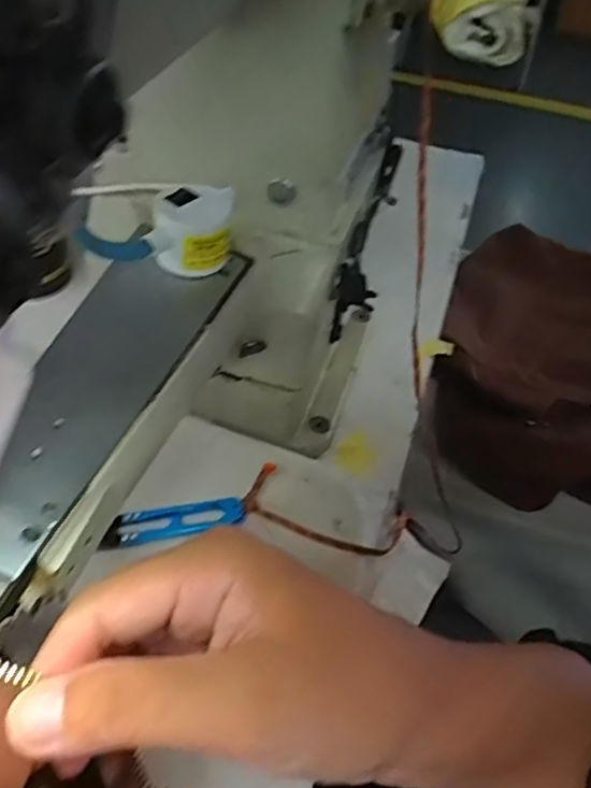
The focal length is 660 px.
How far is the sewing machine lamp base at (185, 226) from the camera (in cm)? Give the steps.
Opposite edges: (191, 185), (191, 278)
Real span ≈ 4.5 cm
Span in pixels = 278 - 185 = 93 px
Depth = focal length · real span / span in pixels = 660 · 4.5 / 93 = 31.9 cm
